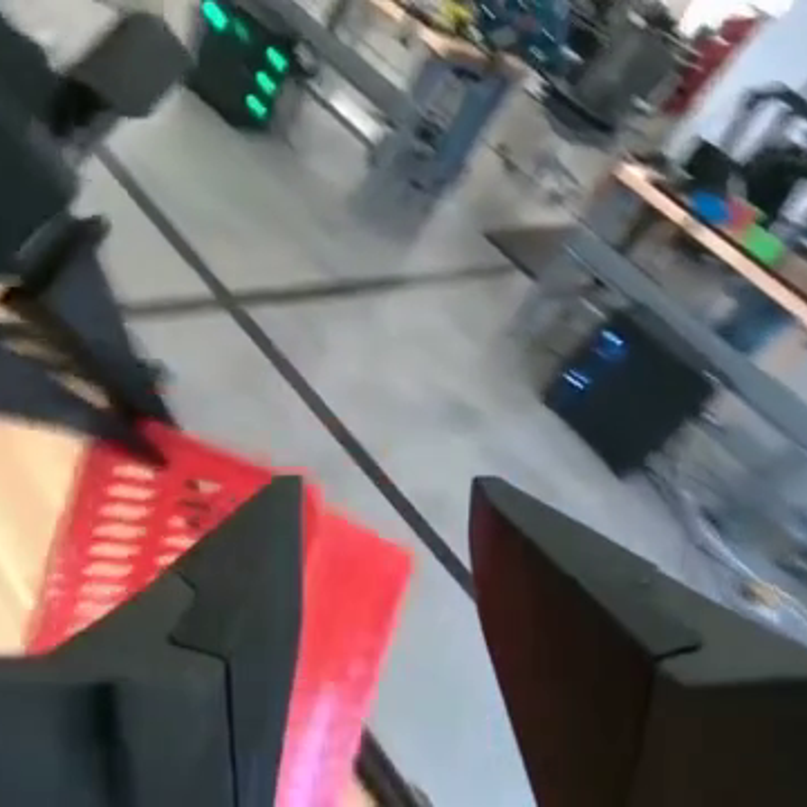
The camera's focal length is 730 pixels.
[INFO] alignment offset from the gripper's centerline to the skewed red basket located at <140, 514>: left: 7 centimeters, down: 6 centimeters
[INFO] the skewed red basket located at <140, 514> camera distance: 24 centimeters
